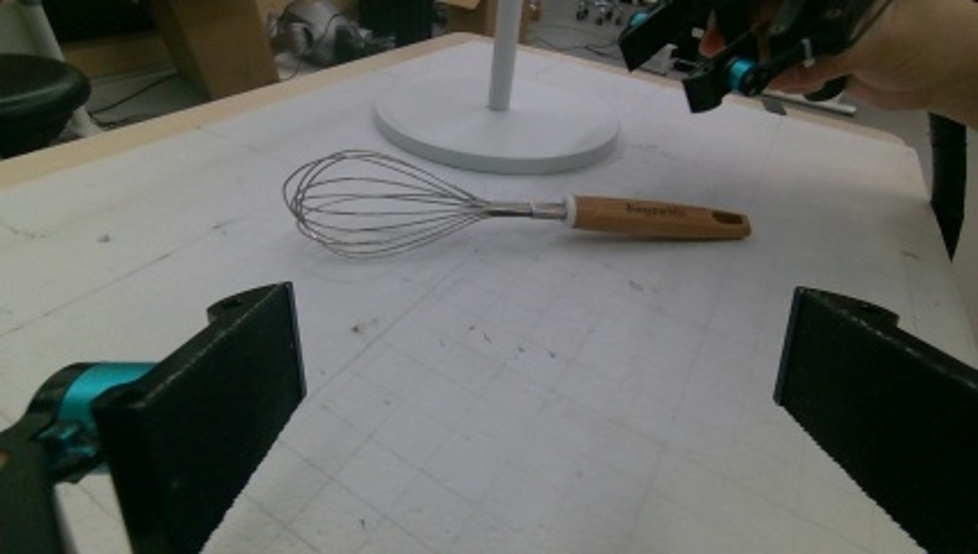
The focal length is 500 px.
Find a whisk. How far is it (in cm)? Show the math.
Location: (372, 206)
Endpoints: (287, 204), (676, 204)
Size in the image = 676 - 287 = 389 px
Actual size ~ 23.7 cm
Distance from the camera = focal length * actual size / size in the image = 500 * 23.7 / 389 = 30.5 cm
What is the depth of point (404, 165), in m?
0.359
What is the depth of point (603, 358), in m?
0.227
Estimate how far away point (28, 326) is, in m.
0.211
